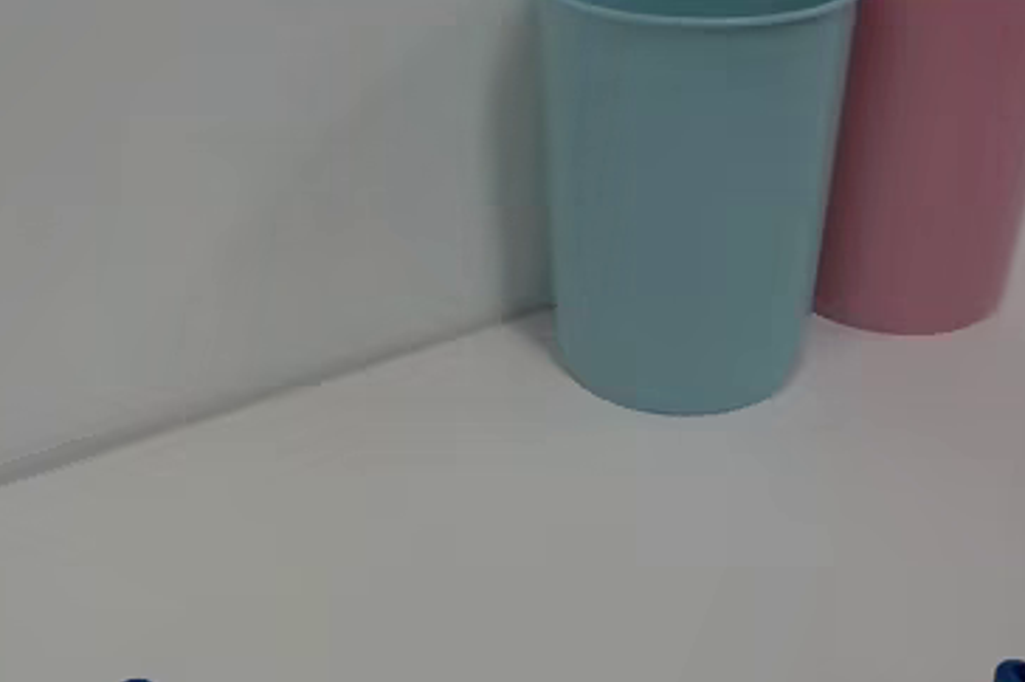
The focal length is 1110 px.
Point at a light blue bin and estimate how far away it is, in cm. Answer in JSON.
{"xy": [691, 119], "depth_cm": 51.0}
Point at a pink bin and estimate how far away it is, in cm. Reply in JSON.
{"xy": [950, 94], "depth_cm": 58.6}
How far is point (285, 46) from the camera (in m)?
0.541
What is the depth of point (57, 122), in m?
0.506
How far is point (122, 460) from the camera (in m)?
0.589
